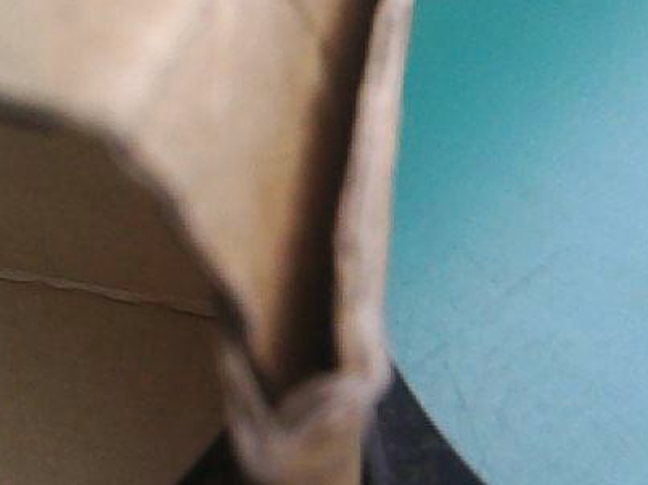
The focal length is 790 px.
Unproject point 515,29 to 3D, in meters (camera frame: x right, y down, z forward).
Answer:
(0.082, -0.091, 0.335)

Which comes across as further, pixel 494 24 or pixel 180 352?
pixel 494 24

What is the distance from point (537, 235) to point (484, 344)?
48 millimetres

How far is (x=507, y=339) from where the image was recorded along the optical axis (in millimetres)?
281

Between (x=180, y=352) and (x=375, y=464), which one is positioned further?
(x=180, y=352)

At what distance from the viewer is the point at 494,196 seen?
11.91 inches

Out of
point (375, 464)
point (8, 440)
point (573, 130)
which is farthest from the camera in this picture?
point (573, 130)

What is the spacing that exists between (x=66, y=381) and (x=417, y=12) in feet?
0.672

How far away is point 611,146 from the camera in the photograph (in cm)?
31.3

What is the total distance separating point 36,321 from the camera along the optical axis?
27.2 centimetres

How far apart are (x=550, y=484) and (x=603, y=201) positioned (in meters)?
0.107

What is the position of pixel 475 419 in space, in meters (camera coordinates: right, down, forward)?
(0.050, 0.059, 0.270)

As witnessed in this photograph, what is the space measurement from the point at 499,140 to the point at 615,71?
61 mm

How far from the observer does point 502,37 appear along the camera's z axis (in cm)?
33.4

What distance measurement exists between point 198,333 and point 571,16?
20.7 cm

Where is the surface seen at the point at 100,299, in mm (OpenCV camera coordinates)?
(-77, 19, 275)

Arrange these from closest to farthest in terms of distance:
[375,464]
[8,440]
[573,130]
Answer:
[375,464], [8,440], [573,130]

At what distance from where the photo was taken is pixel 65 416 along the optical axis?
26.2 centimetres

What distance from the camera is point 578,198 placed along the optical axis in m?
0.303

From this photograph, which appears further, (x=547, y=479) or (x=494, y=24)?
(x=494, y=24)

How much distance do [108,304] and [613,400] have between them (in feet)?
0.571

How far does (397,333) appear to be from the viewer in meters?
0.280

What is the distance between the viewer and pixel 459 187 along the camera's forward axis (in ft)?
0.998
